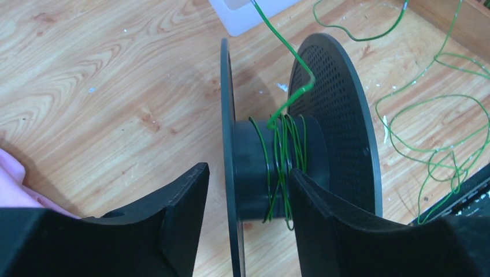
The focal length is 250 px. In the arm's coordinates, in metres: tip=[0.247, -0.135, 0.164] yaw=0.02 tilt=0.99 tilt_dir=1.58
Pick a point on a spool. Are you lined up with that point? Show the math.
Spool: pixel (342, 160)
Going straight down, the gripper lands at: (248, 171)
Error right in the picture ≈ 0.054 m
Error up in the picture ≈ 0.008 m
Picture right, in the arm's axes = (cos(yaw), sin(yaw)) = (cos(0.02), sin(0.02)) = (1.000, 0.020)
Picture up, in the arm's axes = (-sin(yaw), cos(yaw)) = (-0.020, 1.000)
Move = error right × picture right + error up × picture up = 0.054 × (1.000, 0.020) + 0.008 × (-0.020, 1.000) = (0.054, 0.009) m
Goal = tip + move = (0.247, -0.135) + (0.054, 0.009) = (0.301, -0.126) m
Length of the move = √(0.054² + 0.009²) = 0.055 m
Lined up (within 0.02 m)? 0.055 ≥ 0.02, so no
